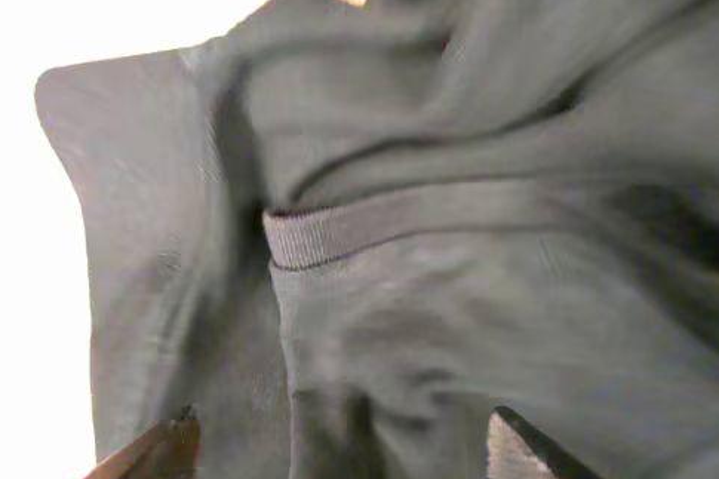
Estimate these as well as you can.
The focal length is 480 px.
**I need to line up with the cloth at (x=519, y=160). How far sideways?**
It comes to 5.4 cm to the right.

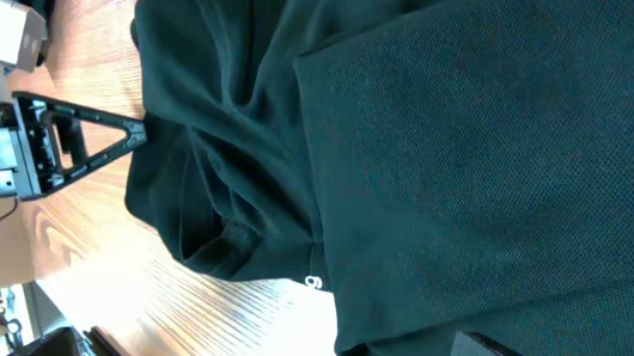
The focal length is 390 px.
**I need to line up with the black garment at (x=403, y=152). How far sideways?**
It comes to 4.6 cm to the right.

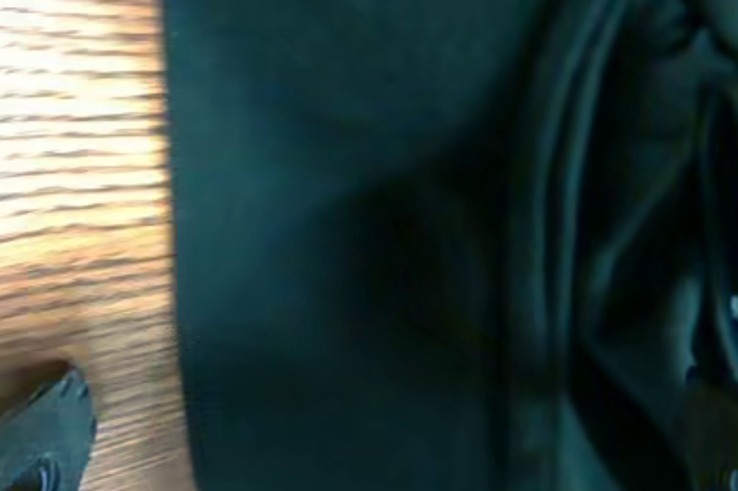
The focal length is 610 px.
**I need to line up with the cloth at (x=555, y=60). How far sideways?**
It comes to 3.1 cm to the right.

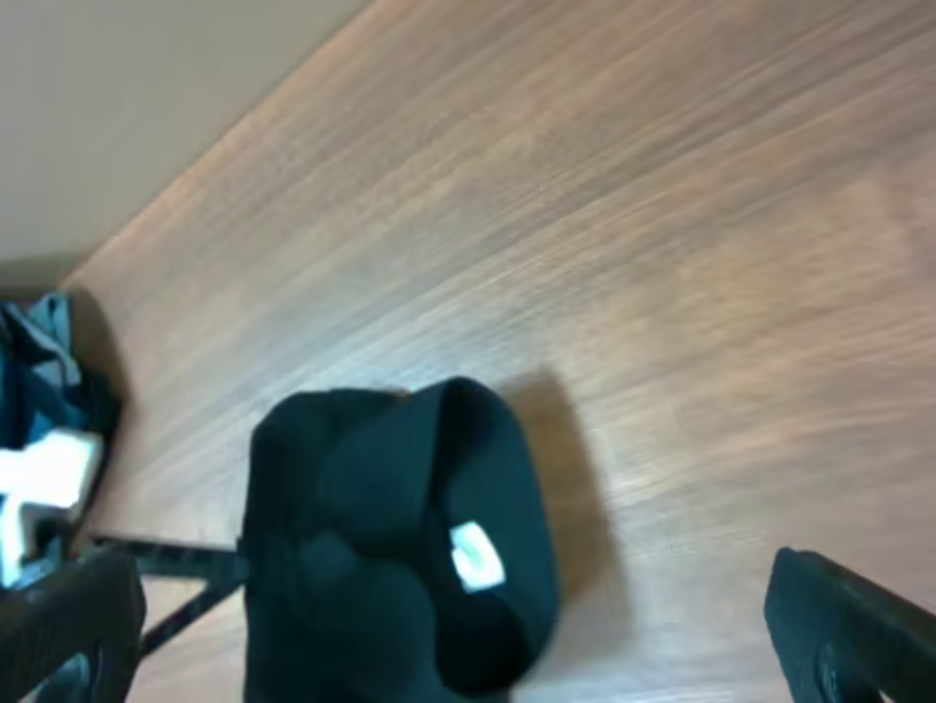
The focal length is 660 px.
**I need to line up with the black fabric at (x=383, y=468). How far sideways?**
It comes to 4.9 cm to the left.

